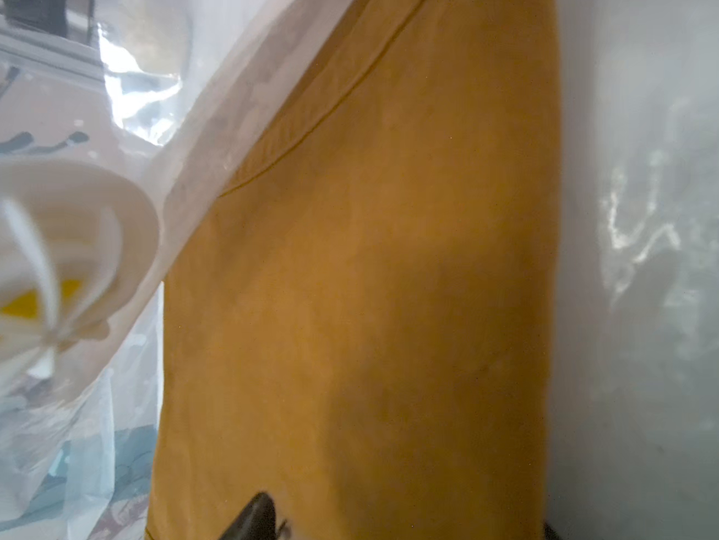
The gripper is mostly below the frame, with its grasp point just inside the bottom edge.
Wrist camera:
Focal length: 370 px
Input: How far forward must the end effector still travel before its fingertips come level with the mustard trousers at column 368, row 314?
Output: 3.3cm
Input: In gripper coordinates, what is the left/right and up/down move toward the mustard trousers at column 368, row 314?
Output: left by 0.5cm, up by 3.5cm
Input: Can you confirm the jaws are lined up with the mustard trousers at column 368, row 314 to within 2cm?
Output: no
